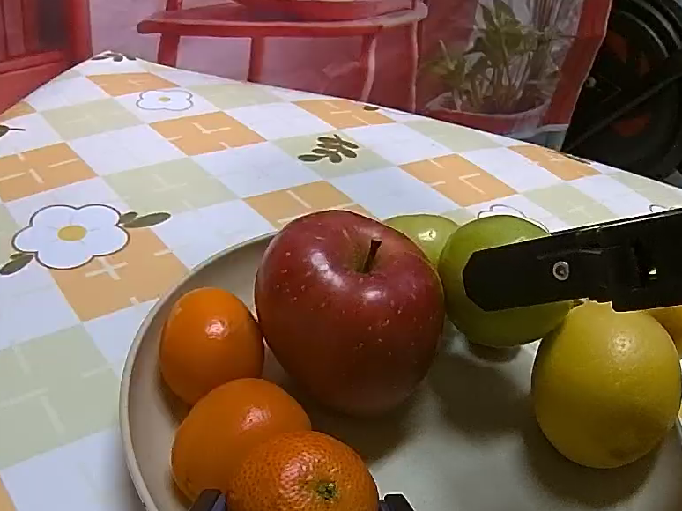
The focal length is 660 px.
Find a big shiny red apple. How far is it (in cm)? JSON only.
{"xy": [347, 295], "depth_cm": 19.5}
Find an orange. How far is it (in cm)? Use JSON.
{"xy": [303, 498], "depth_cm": 14.5}
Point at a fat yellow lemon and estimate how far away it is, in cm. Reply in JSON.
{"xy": [607, 379], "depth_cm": 19.4}
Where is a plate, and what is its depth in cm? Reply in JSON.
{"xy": [465, 450], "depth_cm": 22.5}
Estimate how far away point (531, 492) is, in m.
0.214
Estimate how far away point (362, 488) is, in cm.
15.2
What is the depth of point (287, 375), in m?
0.232
